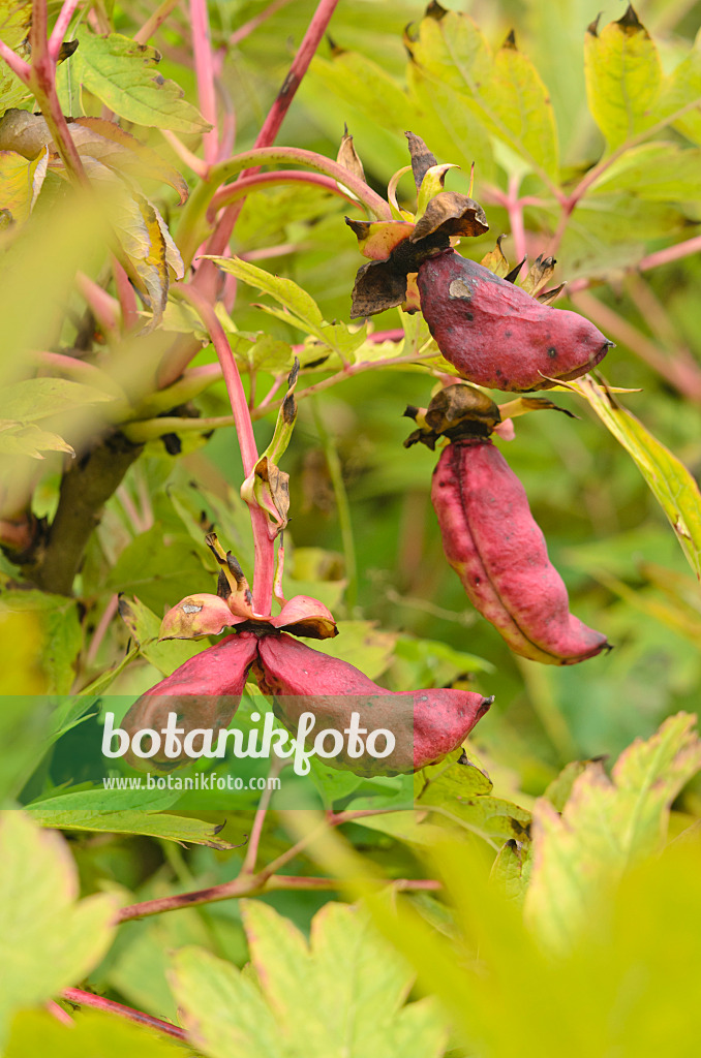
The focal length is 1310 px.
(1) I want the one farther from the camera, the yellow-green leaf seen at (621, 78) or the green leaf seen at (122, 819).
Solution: yellow-green leaf
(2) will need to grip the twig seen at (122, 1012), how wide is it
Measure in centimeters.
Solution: 0.3
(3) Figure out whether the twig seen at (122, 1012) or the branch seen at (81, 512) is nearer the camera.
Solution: twig
